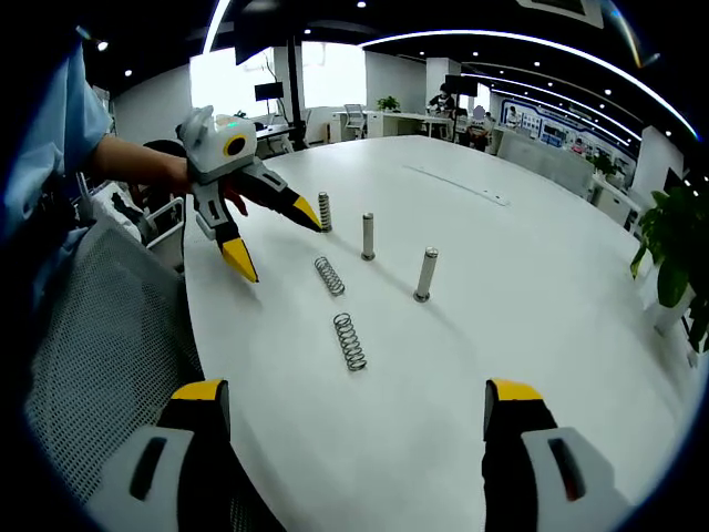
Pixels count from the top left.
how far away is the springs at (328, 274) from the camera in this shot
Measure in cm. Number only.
25.4
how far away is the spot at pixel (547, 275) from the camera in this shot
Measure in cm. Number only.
25.3
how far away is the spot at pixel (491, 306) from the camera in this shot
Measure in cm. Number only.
22.0
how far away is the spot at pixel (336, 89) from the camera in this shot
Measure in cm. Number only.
360.4
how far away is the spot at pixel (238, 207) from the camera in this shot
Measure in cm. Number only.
29.7
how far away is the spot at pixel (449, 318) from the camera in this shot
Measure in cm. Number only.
21.2
